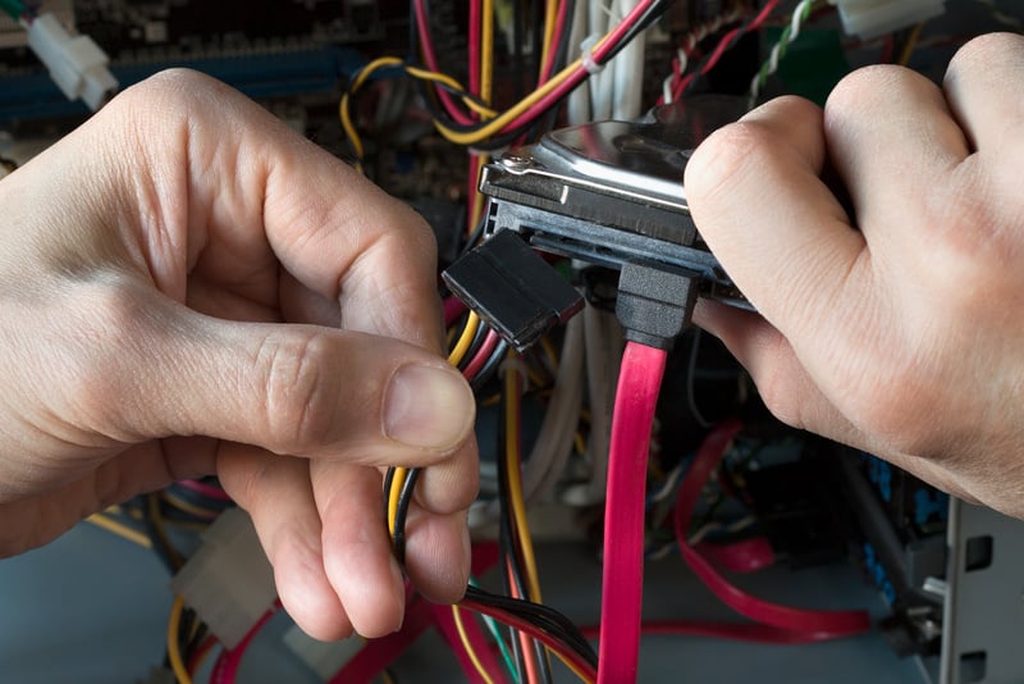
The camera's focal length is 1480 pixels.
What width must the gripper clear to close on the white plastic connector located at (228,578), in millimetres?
That'd be about 22 mm.
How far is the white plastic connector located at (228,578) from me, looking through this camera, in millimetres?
It's about 337 mm away.
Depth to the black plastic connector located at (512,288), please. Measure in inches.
Roughly 10.2 in.
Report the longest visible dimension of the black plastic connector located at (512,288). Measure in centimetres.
My estimate is 2.2 cm.
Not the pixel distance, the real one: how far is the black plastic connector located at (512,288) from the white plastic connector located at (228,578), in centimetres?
About 11.9 cm apart.
